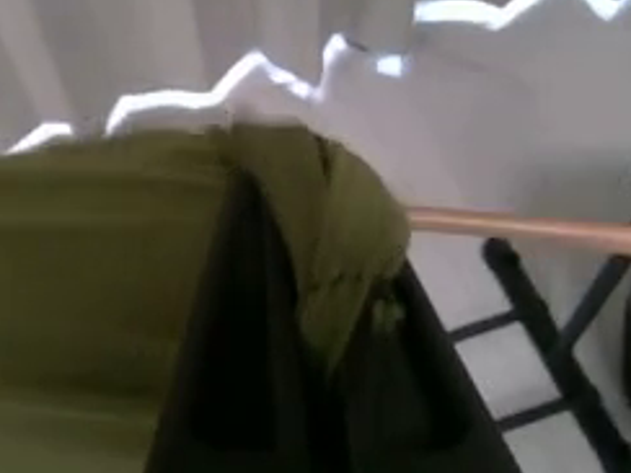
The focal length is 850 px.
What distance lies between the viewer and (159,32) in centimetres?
129.8

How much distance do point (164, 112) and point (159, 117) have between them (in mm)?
14

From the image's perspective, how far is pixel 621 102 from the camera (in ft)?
4.909

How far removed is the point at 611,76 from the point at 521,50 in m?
0.161

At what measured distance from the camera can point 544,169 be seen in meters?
1.422

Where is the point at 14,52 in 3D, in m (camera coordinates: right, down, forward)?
(-0.457, -0.281, 1.216)

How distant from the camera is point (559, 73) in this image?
1528 mm

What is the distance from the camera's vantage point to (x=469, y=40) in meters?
1.562

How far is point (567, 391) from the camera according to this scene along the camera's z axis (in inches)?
47.97

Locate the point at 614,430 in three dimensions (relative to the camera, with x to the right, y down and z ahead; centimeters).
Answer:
(40.3, 26.2, 118.4)

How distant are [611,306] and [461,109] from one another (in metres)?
0.436

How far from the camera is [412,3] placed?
1.407 m

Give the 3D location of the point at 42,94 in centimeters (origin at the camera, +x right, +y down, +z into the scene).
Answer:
(-44.1, -23.2, 130.6)

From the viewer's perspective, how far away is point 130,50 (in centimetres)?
131.5

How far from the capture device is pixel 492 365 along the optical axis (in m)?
1.251

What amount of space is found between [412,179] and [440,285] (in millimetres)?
200
